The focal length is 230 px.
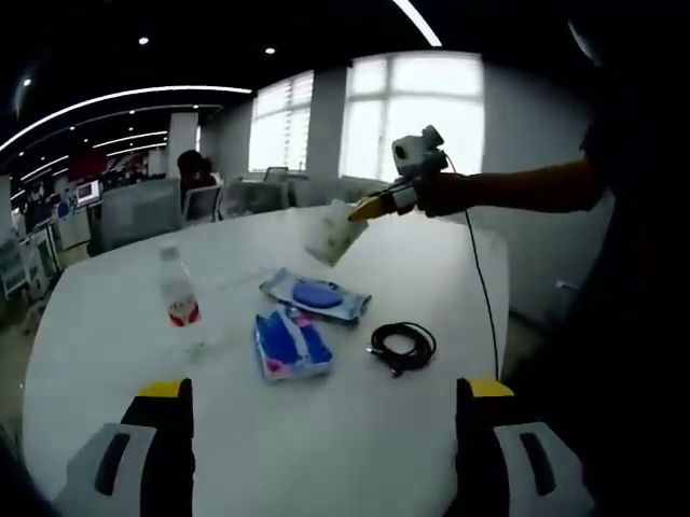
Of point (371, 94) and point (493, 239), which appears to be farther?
point (371, 94)

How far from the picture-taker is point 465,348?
1.156ft

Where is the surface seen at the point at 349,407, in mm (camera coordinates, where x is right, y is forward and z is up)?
(18, 256, -171)

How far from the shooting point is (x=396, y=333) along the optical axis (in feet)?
1.267

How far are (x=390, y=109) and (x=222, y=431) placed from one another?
9.295ft

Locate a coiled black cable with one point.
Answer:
(403,347)

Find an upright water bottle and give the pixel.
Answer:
(178,296)

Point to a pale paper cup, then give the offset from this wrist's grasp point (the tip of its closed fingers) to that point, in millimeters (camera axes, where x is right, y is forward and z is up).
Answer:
(331, 233), offset (-3, 207, 110)

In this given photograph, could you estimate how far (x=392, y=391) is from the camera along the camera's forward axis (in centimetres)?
28.0

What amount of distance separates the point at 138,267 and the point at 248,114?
4635 mm

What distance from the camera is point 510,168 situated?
1.404 m

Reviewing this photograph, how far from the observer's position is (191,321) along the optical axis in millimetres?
276

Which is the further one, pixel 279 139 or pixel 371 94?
pixel 279 139

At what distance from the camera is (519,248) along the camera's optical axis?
1548mm

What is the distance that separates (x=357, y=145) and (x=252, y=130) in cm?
261.6

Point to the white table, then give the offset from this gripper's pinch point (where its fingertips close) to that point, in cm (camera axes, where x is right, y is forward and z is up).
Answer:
(356, 452), offset (2.6, 7.4, -15.1)

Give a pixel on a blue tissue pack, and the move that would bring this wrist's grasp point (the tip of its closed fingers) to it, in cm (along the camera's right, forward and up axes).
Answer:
(289, 345), offset (-6.6, 20.0, -5.6)

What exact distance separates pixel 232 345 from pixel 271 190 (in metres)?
1.641

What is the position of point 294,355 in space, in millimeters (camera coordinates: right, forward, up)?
(-58, 308, -117)

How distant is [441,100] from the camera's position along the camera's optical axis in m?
1.607

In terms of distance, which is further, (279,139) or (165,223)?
(279,139)

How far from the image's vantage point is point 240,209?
1.872 m
